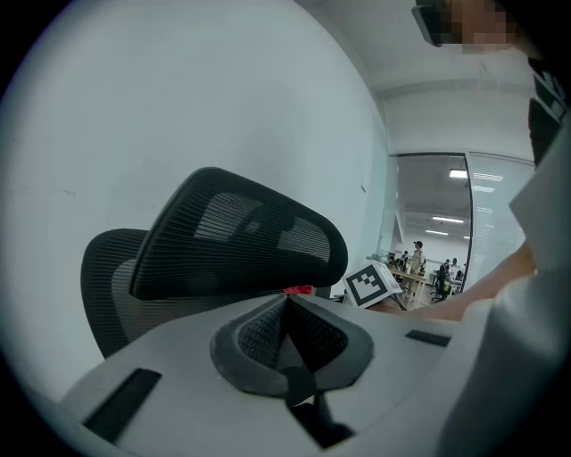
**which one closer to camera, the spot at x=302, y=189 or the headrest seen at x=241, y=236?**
The headrest seen at x=241, y=236

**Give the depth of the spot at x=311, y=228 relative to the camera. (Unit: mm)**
269 mm

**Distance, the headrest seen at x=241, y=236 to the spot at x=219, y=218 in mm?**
38 mm

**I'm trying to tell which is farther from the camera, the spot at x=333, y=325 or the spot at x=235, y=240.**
The spot at x=235, y=240

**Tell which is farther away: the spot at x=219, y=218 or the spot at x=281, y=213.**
The spot at x=281, y=213

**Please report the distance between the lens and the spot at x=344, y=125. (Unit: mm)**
565 mm

